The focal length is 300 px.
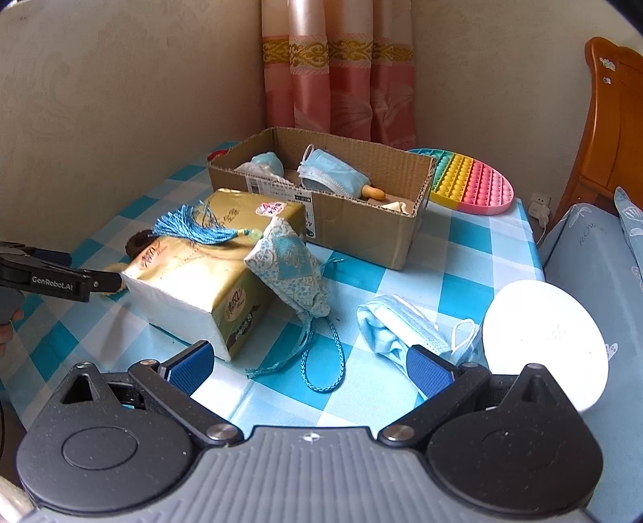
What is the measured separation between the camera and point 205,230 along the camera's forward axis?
0.215m

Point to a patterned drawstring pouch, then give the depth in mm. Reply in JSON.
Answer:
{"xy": [289, 266], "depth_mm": 202}

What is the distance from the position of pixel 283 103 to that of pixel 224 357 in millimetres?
595

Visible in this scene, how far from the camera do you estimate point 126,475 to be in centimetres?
3.7

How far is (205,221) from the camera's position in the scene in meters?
0.232

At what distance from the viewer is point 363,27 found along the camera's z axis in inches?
17.44

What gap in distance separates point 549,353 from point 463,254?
18.6 centimetres

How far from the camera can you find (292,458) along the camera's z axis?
5.0 cm

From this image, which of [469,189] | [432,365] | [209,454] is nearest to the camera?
[209,454]

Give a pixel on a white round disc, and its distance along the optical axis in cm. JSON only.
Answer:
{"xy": [547, 338], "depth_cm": 13.1}

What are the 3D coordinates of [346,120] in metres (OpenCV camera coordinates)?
(0.078, -0.339, 0.590)

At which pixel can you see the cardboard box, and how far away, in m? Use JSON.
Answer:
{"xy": [354, 225], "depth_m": 0.261}

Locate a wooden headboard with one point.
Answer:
(611,121)

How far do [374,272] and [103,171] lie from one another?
1.268 feet

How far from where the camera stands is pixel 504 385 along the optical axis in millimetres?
77

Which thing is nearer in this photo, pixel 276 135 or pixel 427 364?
pixel 427 364

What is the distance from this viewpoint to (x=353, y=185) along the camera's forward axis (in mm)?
345

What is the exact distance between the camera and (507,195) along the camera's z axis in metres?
0.376

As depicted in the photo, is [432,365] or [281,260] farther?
[281,260]

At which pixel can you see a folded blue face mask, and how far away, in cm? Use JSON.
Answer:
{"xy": [398, 326], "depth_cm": 18.7}

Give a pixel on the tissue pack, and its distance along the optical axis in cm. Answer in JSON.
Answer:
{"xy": [201, 274], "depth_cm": 18.9}

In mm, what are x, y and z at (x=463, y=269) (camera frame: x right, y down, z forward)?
(155, -7, 276)

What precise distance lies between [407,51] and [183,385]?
1.046 m
